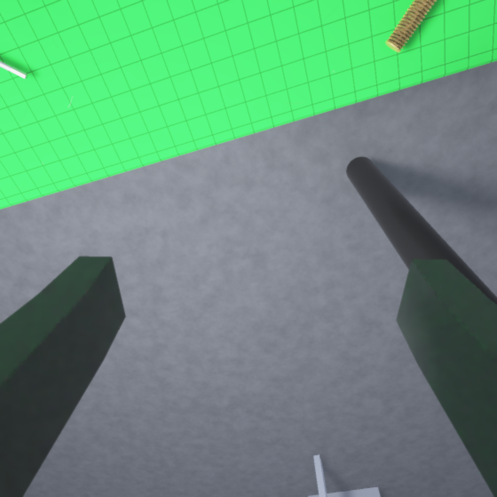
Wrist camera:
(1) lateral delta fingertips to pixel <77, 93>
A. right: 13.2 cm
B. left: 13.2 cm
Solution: B. left: 13.2 cm
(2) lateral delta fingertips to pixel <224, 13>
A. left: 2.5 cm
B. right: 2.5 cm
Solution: A. left: 2.5 cm
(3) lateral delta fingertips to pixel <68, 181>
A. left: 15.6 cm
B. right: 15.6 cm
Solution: A. left: 15.6 cm
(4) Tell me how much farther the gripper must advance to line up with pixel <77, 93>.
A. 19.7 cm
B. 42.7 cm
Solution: A. 19.7 cm
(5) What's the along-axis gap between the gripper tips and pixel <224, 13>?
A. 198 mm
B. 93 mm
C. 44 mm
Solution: A. 198 mm
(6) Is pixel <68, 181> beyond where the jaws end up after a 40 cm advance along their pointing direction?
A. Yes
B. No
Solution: B. No
